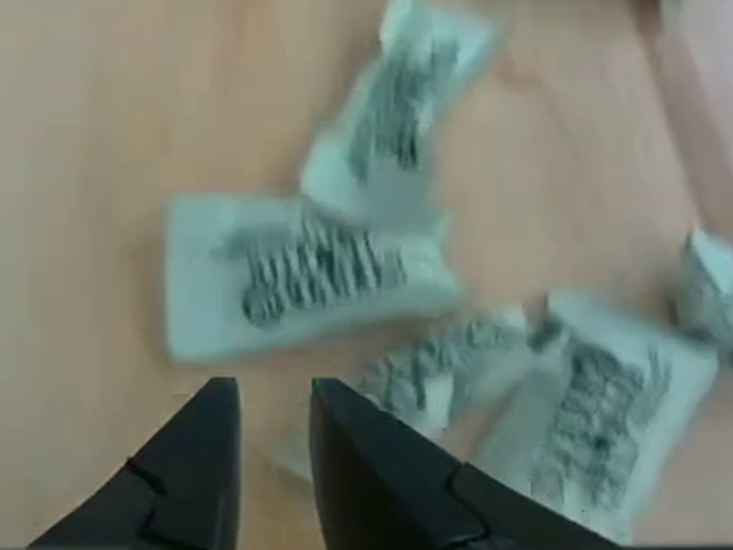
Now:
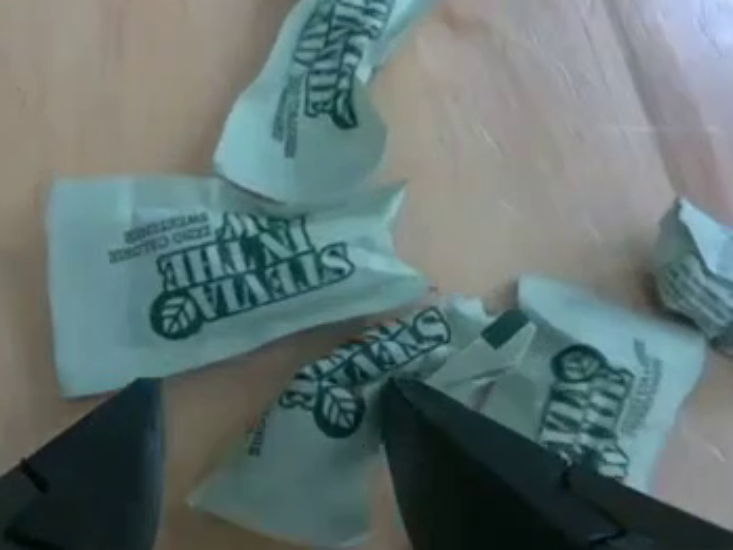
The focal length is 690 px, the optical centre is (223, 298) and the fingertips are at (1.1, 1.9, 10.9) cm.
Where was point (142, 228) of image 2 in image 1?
[239, 237]
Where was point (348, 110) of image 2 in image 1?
[410, 150]
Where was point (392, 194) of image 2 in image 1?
[441, 219]
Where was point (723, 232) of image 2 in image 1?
out of view
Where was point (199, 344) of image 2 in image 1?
[279, 328]
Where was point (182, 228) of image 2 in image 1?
[270, 238]
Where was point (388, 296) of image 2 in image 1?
[436, 299]
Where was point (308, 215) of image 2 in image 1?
[372, 232]
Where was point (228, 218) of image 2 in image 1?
[307, 232]
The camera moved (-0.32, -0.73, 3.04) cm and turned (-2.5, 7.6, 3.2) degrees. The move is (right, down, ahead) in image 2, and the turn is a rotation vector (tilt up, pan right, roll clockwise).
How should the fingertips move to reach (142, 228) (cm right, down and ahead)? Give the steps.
Same point in image 1: (239, 237)
Lens distortion: small
With the camera's turn undone = (239, 237) rotated by (2.5, -7.6, -3.2) degrees = (143, 208)
Parallax in y = 208 - 228 = -20 px
Pixels from centre = 208 - 298 = -90 px
Depth = (focal length * move down - pixels from centre * move ahead) / parallax = (690 * (-0.73) - (-90) * 3.04) / (-20) = (-503.7 - (-273.6)) / (-20) = -230.1 / (-20) = 11.5 cm
Right of the camera = (x - centre x) * depth / focal length = (142 - 223) * 11.5 / 690 = -1.4 cm
Down from the camera = (y - centre y) * depth / focal length = (228 - 298) * 11.5 / 690 = -1.2 cm
Offset = (right, down, depth) - fingertips = (-1.4, -1.2, 11.5) - (1.1, 1.9, 10.9) = (-2.5, -3.1, 0.6) cm
If I closed now, would that point be between the fingertips? no
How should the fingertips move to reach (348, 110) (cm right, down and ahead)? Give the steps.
Same point in image 1: (410, 150)
Lens distortion: small
With the camera's turn undone = (410, 150) rotated by (2.5, -7.6, -3.2) degrees = (307, 115)
Parallax in x = 307 - 348 = -41 px
Pixels from centre = 307 - 223 = 84 px
Depth = (focal length * move right - pixels from centre * move ahead) / parallax = (690 * (-0.32) - 84 * 3.04) / (-41) = (-220.8 - 255.36) / (-41) = -476.16 / (-41) = 11.6 cm
Right of the camera = (x - centre x) * depth / focal length = (348 - 223) * 11.6 / 690 = 2.1 cm
Down from the camera = (y - centre y) * depth / focal length = (110 - 298) * 11.6 / 690 = -3.2 cm
Offset = (right, down, depth) - fingertips = (2.1, -3.2, 11.6) - (1.1, 1.9, 10.9) = (1.0, -5.1, 0.7) cm
If I closed now, would that point be between the fingertips? no
